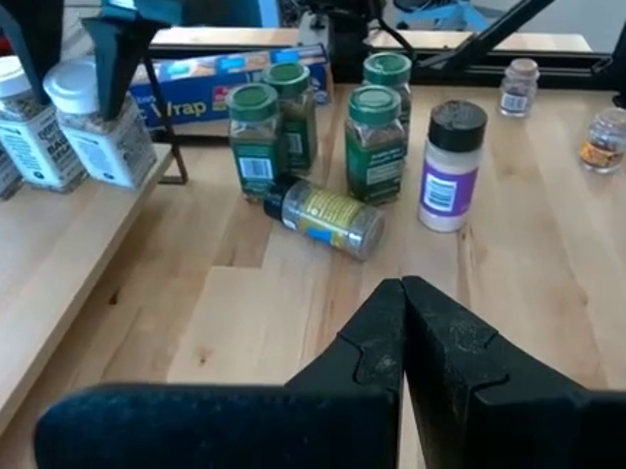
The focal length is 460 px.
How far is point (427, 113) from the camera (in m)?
0.565
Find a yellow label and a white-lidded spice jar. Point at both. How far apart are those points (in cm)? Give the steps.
Yellow label: pixel (331, 209), depth ≈ 38.4 cm
White-lidded spice jar: pixel (112, 143), depth ≈ 34.8 cm
Offset across the image ≈ 17.3 cm
Depth offset = 38.4 − 34.8 = 3.6 cm
Total distance = √(offset across the image² + depth offset²) = √(17.3² + 3.6²) = 17.7 cm
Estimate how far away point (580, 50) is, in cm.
67.6
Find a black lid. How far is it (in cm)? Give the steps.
Location: (457, 116)
Edges: (429, 121), (484, 130)
Span in the image = √((484 − 429)² + (130 − 121)²) = 56 px
Actual span ≈ 4.2 cm
Depth = focal length × actual span ÷ span in the image = 460 × 4.2 ÷ 56 = 34.5 cm
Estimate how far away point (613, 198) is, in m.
0.449
